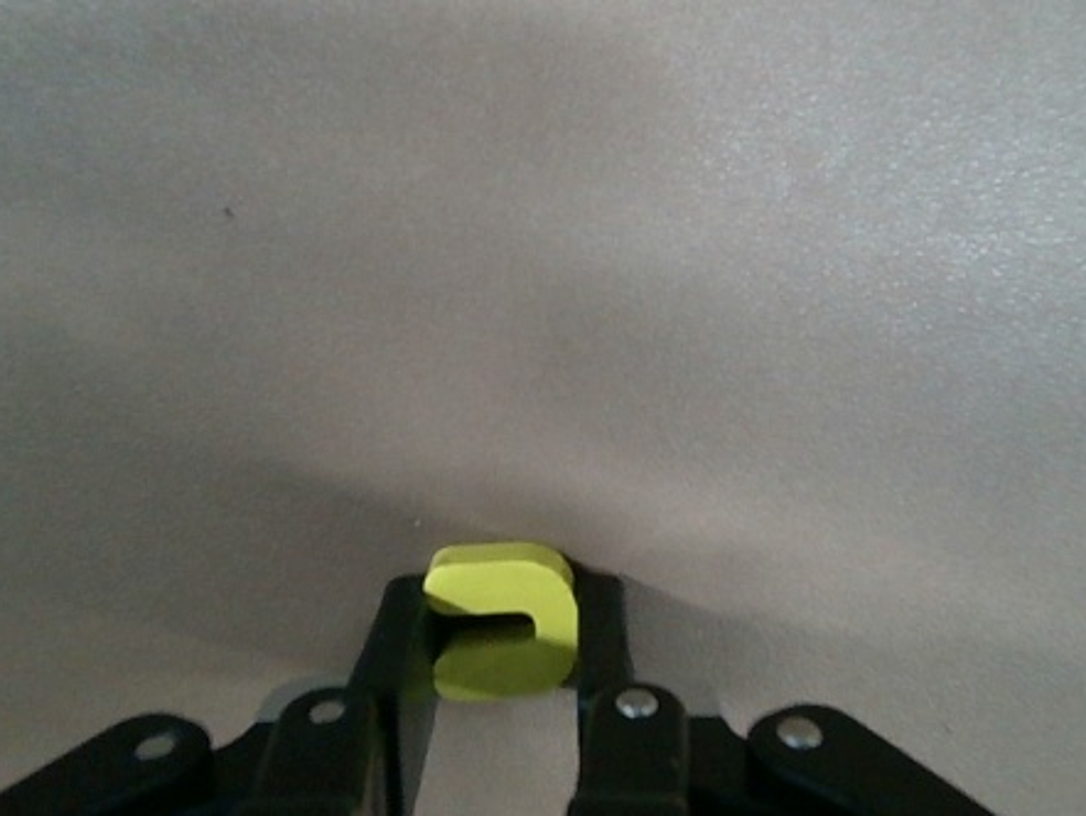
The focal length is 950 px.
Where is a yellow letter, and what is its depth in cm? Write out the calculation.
Position in the image: (500, 618)
Edges: (501, 544), (501, 699)
Apparent size = 699 - 544 = 155 px
Real size ≈ 2.4 cm
Distance from the camera = focal length × real size / apparent size = 950 × 2.4 / 155 = 14.7 cm
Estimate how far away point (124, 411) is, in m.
0.152
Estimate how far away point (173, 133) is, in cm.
14.5
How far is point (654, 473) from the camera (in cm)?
15.4
